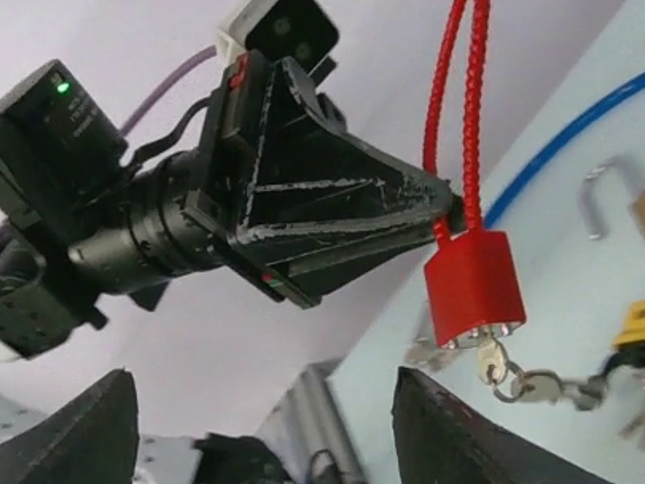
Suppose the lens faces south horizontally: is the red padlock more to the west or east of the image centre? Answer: West
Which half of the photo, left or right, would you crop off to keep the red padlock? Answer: Left
